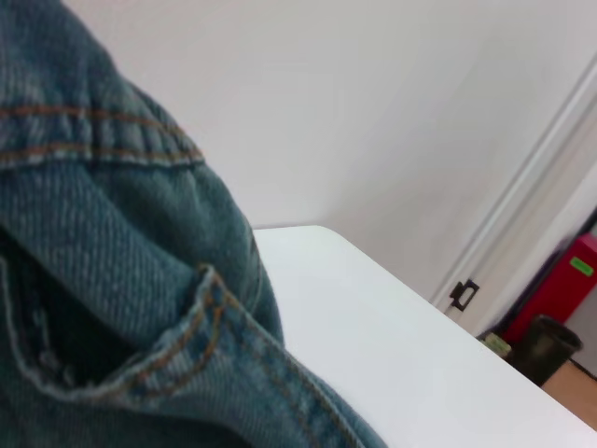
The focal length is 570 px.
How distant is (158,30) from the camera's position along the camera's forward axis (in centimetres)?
34.7

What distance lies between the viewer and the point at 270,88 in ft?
1.518

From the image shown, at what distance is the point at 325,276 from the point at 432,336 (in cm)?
11.3

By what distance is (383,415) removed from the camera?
38.5 cm

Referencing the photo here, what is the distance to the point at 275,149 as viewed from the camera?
20.18 inches

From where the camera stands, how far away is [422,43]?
59.6 centimetres

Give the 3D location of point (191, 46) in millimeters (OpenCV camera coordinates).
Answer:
(-66, -118, 373)

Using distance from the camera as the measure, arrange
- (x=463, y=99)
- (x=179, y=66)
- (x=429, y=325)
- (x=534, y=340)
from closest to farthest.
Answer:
(x=179, y=66), (x=429, y=325), (x=463, y=99), (x=534, y=340)

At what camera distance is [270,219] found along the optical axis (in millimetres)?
578

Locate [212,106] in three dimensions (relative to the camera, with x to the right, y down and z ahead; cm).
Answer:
(-5.9, -8.8, 41.8)

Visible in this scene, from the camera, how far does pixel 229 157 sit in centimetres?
46.7

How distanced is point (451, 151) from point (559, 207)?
57.1cm

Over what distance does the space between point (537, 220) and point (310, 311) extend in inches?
38.93

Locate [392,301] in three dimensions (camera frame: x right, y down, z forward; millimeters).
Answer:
(97, 72, 552)

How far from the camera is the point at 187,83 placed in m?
0.387

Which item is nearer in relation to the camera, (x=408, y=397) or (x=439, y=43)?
(x=408, y=397)

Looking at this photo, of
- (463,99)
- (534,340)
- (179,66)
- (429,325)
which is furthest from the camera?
(534,340)

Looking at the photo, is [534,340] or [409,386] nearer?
[409,386]

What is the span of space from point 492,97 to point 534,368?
4.079 feet

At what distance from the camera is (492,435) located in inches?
16.90

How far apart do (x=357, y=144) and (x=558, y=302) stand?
61.91 inches

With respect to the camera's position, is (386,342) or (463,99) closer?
(386,342)

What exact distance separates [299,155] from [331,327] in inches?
7.06
